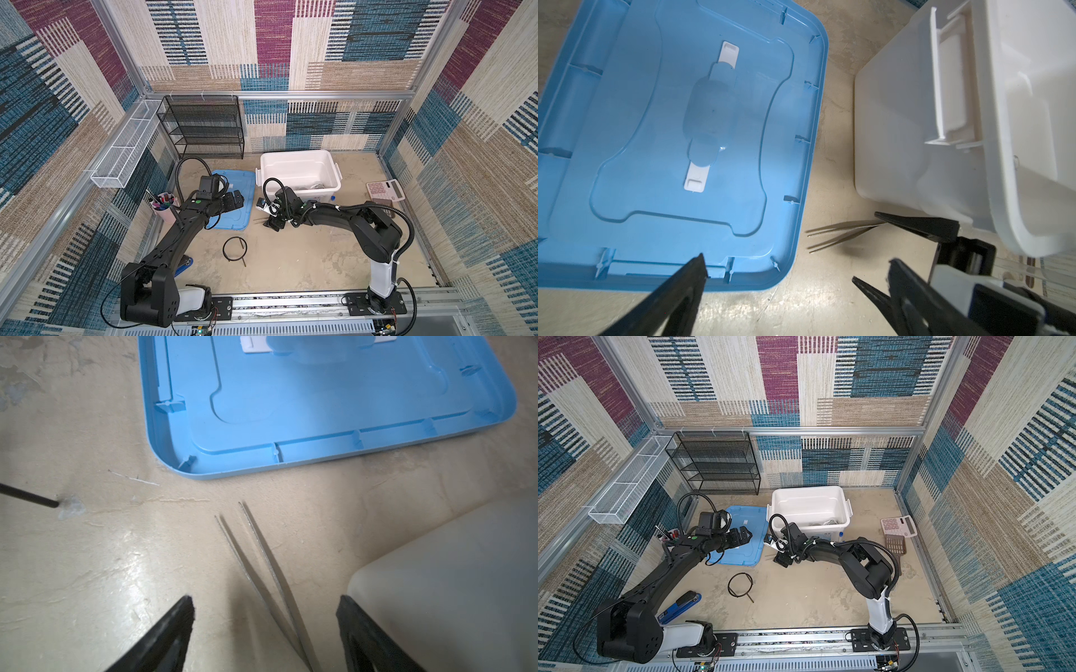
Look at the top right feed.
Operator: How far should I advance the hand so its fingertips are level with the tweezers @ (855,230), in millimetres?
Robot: Roughly 143 millimetres.
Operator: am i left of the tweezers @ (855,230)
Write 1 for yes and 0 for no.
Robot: 1
